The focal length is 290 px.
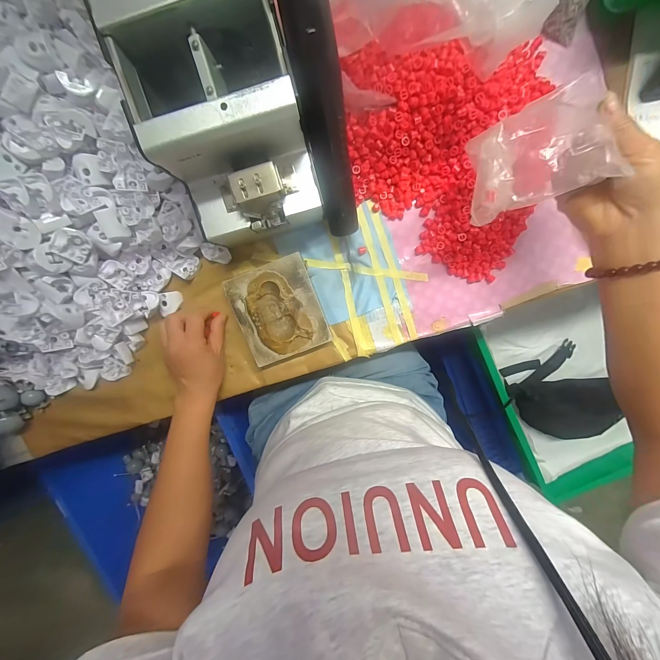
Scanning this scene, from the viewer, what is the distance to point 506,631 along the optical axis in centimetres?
13.5

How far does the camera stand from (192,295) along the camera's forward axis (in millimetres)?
375

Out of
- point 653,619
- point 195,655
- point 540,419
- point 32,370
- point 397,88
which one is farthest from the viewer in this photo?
point 540,419

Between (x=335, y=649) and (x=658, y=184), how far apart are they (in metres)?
0.370

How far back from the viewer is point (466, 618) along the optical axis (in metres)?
0.134

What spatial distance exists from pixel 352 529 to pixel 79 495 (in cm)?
79.7

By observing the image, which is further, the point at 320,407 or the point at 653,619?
the point at 320,407

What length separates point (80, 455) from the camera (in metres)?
0.649

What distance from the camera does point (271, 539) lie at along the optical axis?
18.0 centimetres

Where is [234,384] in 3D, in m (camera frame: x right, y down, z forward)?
(-0.132, 0.075, 0.396)

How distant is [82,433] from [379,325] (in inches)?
17.93

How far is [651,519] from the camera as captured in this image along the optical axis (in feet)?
0.622

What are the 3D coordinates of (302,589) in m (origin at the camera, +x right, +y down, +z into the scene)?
(-0.014, 0.136, 0.150)

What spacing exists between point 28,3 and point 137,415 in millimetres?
479

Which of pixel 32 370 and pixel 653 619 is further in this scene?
pixel 32 370

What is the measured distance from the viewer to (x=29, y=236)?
0.299 meters

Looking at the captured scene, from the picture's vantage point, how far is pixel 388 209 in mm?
352

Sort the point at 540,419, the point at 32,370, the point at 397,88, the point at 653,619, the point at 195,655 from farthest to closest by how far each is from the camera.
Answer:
the point at 540,419
the point at 32,370
the point at 397,88
the point at 195,655
the point at 653,619

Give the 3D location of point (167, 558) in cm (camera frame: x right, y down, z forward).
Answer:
(-16.4, 23.1, 29.1)

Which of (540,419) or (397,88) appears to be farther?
(540,419)

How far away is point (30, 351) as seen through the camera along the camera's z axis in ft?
1.212

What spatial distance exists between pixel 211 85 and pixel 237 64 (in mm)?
72

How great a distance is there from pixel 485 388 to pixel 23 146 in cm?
86.1
